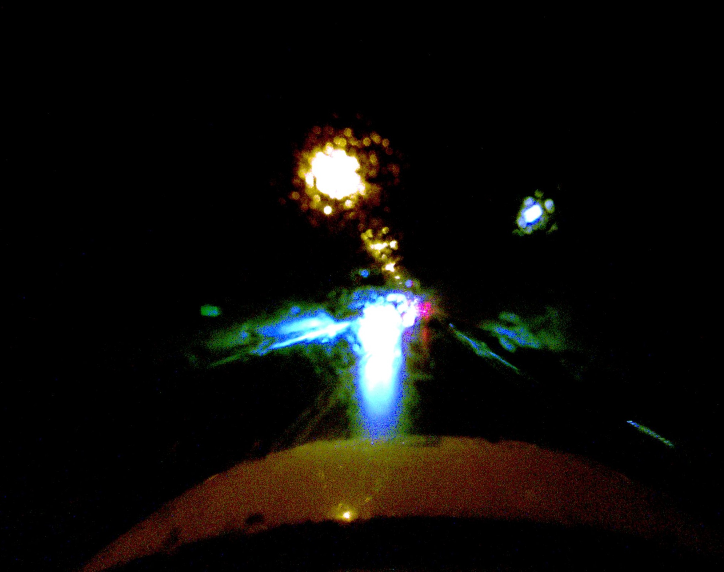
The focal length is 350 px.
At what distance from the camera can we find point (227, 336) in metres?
13.0

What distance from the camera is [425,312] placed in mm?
26016

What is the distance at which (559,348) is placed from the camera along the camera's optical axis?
27.0 ft

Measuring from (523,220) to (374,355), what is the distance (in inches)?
224

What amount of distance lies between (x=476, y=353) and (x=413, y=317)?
16096 millimetres

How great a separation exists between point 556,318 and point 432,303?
56.8 feet

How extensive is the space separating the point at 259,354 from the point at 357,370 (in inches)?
186

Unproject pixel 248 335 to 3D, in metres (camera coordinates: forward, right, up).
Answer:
(14.62, -4.44, -1.96)

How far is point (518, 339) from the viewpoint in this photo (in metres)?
11.6

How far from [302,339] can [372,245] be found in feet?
22.1

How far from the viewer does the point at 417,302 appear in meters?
26.3

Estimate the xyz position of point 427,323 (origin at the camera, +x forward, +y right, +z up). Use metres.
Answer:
(26.04, 4.85, -2.79)

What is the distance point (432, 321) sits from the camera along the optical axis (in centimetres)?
2604

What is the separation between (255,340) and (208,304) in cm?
304

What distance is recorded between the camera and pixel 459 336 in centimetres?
1573

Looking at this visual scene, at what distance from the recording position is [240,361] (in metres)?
10.4

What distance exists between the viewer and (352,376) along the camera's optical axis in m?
7.53

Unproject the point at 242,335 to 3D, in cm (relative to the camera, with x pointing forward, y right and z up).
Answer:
(1391, -447, -184)
